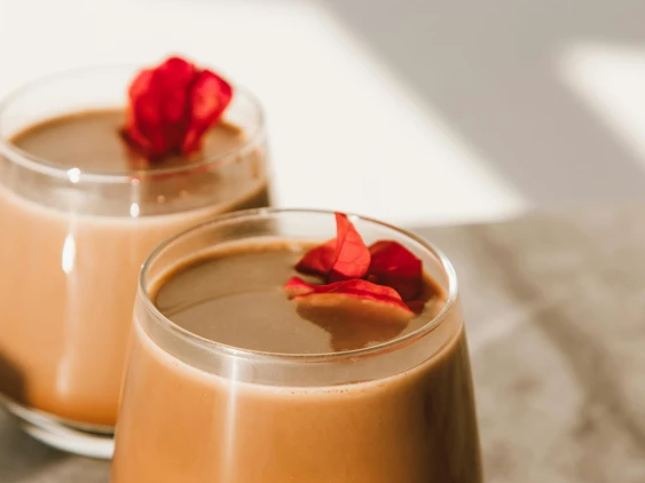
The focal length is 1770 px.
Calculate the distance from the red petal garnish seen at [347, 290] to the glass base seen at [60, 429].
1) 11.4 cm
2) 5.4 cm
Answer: 1
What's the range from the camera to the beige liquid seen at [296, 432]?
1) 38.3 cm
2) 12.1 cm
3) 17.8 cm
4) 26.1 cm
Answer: 1
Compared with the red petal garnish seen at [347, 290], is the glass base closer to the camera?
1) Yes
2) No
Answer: 2
